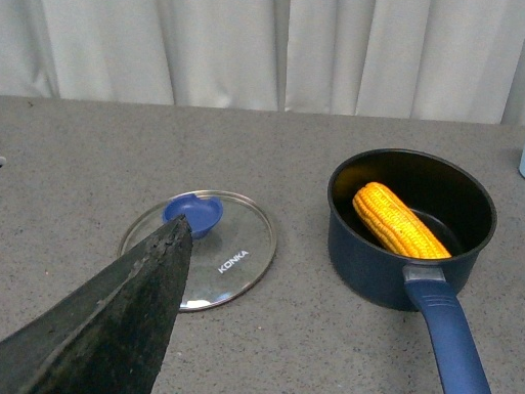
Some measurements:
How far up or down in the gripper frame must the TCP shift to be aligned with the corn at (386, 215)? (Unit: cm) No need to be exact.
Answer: 20 cm down.
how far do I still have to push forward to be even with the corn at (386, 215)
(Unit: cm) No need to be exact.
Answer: 26 cm.
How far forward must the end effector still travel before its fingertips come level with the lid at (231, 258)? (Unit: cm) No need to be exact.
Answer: 25 cm.
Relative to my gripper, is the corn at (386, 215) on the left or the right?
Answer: Right.
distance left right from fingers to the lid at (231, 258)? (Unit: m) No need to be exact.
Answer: 0.11 m to the left.
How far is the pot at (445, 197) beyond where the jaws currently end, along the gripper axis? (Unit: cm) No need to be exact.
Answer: 32 cm.
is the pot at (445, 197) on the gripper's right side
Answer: Yes.
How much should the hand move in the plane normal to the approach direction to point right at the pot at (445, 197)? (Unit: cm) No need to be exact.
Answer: 14 cm to the right, 22 cm down.
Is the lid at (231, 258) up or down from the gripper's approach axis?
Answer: Down.
